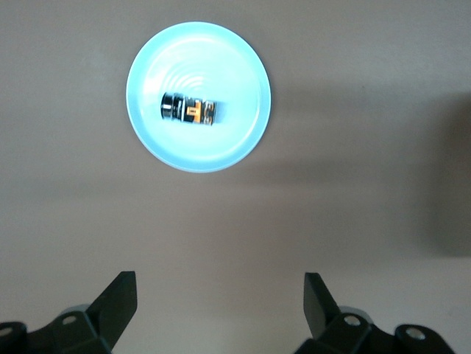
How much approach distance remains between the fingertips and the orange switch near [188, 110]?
19.7 centimeters.
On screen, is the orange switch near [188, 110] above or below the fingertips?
Above.
